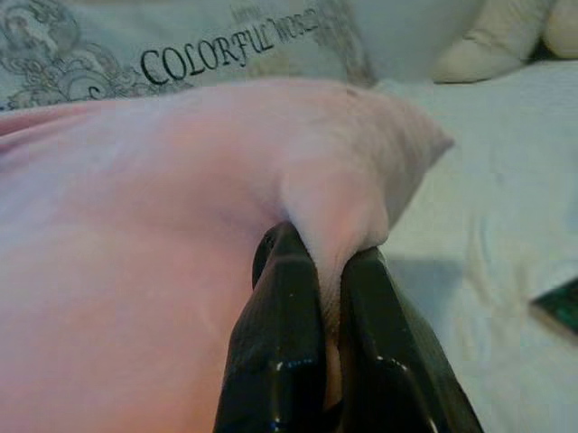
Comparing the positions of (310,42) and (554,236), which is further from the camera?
(310,42)

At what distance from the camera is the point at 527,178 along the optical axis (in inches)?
20.19

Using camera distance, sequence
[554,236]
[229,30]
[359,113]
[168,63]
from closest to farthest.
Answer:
[359,113]
[554,236]
[168,63]
[229,30]

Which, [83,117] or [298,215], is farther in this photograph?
[83,117]

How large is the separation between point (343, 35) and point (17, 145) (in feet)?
3.823

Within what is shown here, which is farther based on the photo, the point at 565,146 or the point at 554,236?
the point at 565,146

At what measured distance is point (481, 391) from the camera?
11.36 inches

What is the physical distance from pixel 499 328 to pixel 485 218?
0.586 ft

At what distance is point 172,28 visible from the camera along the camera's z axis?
0.670 m

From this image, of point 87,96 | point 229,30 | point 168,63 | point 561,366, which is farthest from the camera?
point 229,30

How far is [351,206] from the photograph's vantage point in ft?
0.273

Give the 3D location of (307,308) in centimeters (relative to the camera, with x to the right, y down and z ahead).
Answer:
(0.3, 1.6, 6.2)

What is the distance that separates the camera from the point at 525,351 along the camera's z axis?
11.81 inches

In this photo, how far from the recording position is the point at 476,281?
1.226 feet

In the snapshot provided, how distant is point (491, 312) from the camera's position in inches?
13.29

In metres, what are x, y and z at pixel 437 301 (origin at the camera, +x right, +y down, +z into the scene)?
(0.149, 0.087, 0.367)

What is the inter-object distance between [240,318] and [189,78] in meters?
0.694

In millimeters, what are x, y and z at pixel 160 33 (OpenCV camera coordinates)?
(-229, -323, 647)

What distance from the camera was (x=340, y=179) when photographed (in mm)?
91

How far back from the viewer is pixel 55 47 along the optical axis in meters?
0.509

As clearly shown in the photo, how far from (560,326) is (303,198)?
32.9 centimetres

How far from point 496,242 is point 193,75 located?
0.578m

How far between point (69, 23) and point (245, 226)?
23.02 inches
